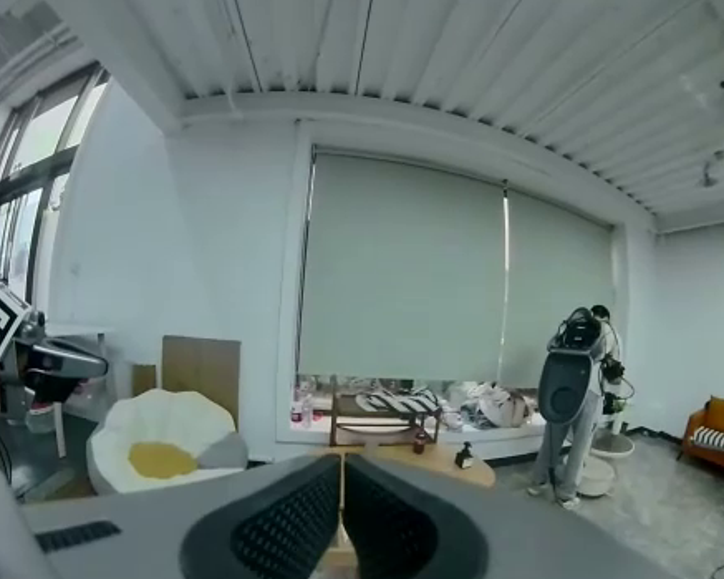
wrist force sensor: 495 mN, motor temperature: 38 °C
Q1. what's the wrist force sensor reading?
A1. 495 mN

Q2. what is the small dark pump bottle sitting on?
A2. it's on the light wooden table.

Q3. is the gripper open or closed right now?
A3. closed, or very nearly

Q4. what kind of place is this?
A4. it's an indoor room with white walls, a ribbed white ceiling and a grey floor.

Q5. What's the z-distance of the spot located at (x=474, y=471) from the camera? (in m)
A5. ~1.04 meters.

